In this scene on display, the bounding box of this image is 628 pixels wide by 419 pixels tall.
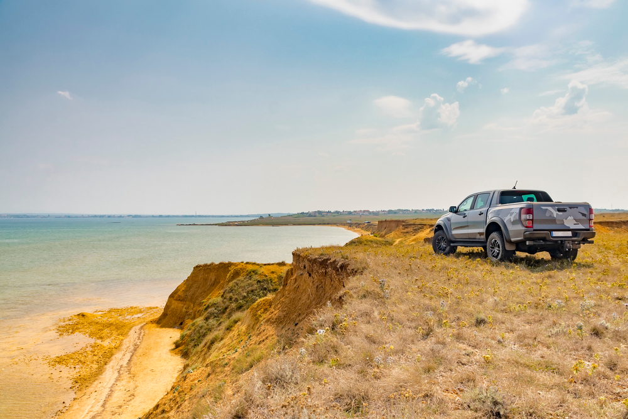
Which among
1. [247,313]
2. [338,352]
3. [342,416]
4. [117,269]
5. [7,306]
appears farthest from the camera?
[117,269]

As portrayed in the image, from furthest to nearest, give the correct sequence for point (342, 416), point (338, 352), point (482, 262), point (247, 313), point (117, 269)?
point (117, 269)
point (247, 313)
point (482, 262)
point (338, 352)
point (342, 416)

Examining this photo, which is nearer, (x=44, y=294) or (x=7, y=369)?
(x=7, y=369)

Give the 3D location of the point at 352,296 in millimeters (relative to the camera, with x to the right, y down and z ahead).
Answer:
(1005, 2272, 8469)

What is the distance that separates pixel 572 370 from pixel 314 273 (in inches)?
346

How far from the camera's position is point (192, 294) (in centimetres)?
2689

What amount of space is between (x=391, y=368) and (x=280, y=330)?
7.36 meters

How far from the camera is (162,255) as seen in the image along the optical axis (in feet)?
210

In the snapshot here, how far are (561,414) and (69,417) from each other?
17.7m

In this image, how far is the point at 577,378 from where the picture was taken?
4.19m

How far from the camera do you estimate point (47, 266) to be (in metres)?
51.0

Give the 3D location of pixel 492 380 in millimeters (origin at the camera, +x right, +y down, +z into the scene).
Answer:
(2349, 2246, 4277)

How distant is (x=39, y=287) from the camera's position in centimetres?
3741

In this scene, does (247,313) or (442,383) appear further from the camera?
(247,313)

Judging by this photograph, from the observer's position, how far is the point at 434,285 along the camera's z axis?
336 inches

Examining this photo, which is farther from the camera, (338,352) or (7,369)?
(7,369)

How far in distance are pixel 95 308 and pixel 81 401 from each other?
59.6 ft

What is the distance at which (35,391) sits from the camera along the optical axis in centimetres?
1600

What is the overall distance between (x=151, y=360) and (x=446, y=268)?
1762 centimetres

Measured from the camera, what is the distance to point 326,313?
8117 mm

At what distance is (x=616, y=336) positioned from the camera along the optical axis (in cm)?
527

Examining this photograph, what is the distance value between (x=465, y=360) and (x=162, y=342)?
22.1 m

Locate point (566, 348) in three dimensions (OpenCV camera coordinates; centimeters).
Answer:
(390, 215, 502)
